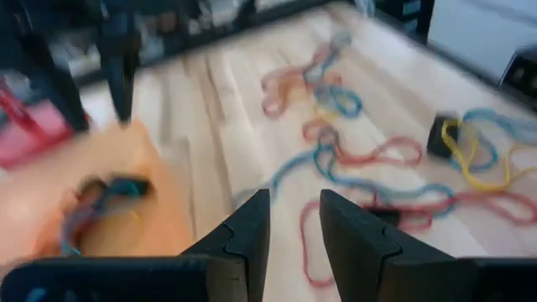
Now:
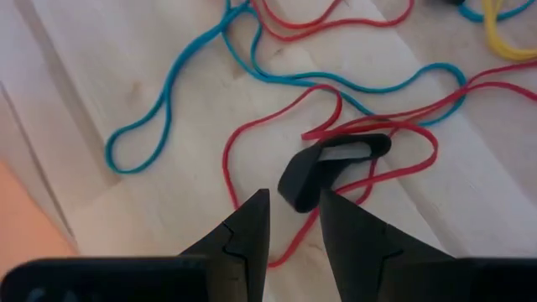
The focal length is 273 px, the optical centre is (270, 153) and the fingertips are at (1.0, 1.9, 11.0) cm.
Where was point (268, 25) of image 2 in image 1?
[339, 157]
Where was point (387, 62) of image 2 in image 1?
[406, 180]
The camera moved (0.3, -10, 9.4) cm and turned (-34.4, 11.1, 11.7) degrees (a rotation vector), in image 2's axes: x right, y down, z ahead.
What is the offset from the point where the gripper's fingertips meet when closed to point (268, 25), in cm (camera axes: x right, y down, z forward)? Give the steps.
Same point in image 1: (339, 157)
Lens distortion: small
Without the rotation = (339, 157) rotated by (34.4, -11.1, -11.7) degrees = (272, -37)
Parallax in y = -37 - 25 = -62 px
Pixels from centre = -37 - 153 = -190 px
Depth = (focal length * move down - pixels from centre * move ahead) / parallax = (273 * (-10) - (-190) * 9.4) / (-62) = (-2730 - (-1786)) / (-62) = -944 / (-62) = 15.2 cm
Right of the camera = (x - centre x) * depth / focal length = (268 - 270) * 15.2 / 273 = -0.1 cm
Down from the camera = (y - centre y) * depth / focal length = (25 - 153) * 15.2 / 273 = -7.1 cm
From the fingertips = (right, down, depth) - fingertips = (-0.1, -7.1, 15.2) - (1.0, 1.9, 11.0) = (-1.1, -9.0, 4.2) cm
If I closed now, would that point be between the fingertips? no
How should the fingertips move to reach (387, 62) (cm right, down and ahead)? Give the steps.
Same point in image 1: (406, 180)
Lens distortion: small
Without the rotation = (406, 180) rotated by (34.4, -11.1, -11.7) degrees = (345, -18)
Parallax in y = -18 - 62 = -80 px
Pixels from centre = -18 - 153 = -171 px
Depth = (focal length * move down - pixels from centre * move ahead) / parallax = (273 * (-10) - (-171) * 9.4) / (-80) = (-2730 - (-1607.4)) / (-80) = -1122.6 / (-80) = 14.0 cm
Right of the camera = (x - centre x) * depth / focal length = (387 - 270) * 14.0 / 273 = 6.0 cm
Down from the camera = (y - centre y) * depth / focal length = (62 - 153) * 14.0 / 273 = -4.7 cm
From the fingertips = (right, down, depth) - fingertips = (6.0, -4.7, 14.0) - (1.0, 1.9, 11.0) = (5.0, -6.6, 3.0) cm
If I closed now, would that point be between the fingertips? no
